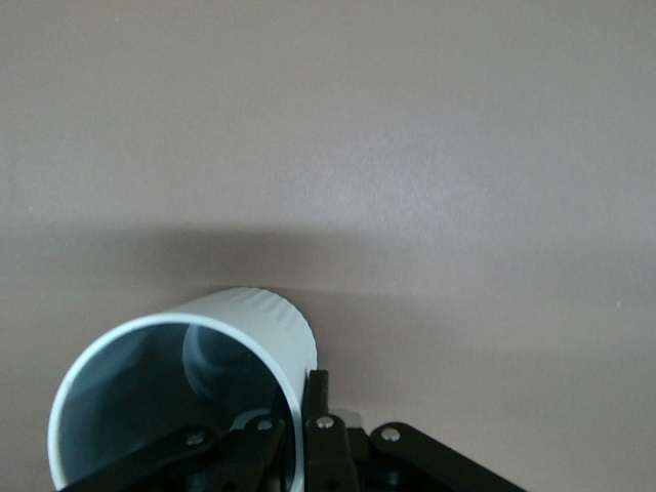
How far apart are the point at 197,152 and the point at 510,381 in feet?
0.68

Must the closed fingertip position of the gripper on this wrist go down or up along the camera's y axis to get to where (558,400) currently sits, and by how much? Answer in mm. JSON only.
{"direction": "down", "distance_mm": 25}

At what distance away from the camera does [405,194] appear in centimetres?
20.8

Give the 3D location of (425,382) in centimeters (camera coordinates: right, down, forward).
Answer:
(5.2, 7.4, 21.6)

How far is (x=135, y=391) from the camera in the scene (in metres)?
0.17

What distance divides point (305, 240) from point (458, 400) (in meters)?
0.12

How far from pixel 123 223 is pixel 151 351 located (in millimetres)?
71

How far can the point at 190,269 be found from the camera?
0.21m

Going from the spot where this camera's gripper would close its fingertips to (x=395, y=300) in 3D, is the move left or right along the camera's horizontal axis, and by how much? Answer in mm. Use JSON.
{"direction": "right", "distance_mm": 45}

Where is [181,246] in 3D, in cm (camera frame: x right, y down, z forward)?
(-7.8, -0.1, 20.8)

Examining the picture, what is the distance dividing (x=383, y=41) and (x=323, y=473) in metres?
0.20

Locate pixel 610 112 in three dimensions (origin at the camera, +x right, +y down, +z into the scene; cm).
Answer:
(14.7, -7.1, 20.6)

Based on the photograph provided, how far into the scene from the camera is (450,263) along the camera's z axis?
0.692 ft

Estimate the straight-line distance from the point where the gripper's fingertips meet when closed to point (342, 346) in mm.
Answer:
53

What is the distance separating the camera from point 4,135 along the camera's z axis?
0.662 ft

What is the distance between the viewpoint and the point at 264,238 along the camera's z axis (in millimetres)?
208

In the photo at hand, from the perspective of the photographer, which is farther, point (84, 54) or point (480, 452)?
point (480, 452)

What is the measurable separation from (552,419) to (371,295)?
12.4 cm

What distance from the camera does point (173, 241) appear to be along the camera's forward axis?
20.7cm

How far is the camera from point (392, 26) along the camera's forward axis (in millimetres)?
201

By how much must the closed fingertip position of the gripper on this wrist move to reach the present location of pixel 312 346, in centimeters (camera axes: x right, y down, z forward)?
(0.2, -1.0, 3.5)

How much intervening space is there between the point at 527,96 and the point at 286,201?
0.14 metres

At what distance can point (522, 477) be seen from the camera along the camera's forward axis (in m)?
0.22

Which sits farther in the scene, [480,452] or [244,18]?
[480,452]
